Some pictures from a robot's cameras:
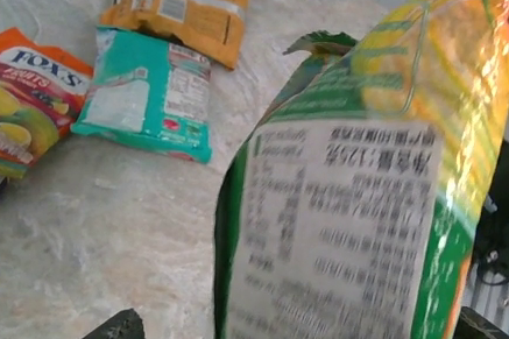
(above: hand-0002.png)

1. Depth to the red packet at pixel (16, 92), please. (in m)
0.426 metres.
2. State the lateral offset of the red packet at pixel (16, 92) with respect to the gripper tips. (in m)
Left by 0.259 metres.
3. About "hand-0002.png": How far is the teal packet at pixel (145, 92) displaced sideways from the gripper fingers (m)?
Left by 0.150 metres.
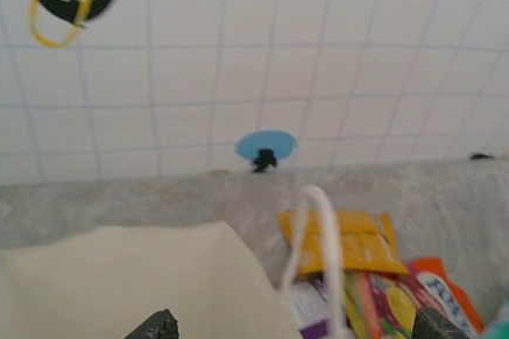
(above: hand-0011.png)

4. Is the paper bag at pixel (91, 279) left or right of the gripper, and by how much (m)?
Left by 0.112 metres.
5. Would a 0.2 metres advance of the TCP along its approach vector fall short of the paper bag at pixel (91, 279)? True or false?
False.
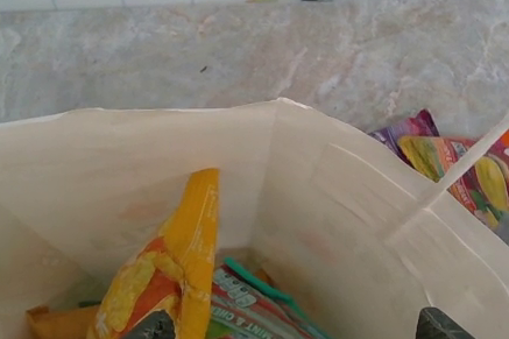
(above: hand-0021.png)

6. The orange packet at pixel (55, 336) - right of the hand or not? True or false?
False.
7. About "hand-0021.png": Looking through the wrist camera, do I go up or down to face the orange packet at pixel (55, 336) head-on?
Down.
